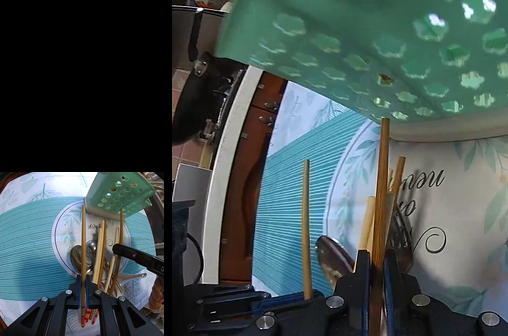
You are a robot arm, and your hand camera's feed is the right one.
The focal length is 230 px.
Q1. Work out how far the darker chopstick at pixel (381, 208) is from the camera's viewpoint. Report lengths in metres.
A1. 0.117

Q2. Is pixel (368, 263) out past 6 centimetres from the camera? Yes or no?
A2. yes

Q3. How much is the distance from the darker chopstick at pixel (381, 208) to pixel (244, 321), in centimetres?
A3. 11.3

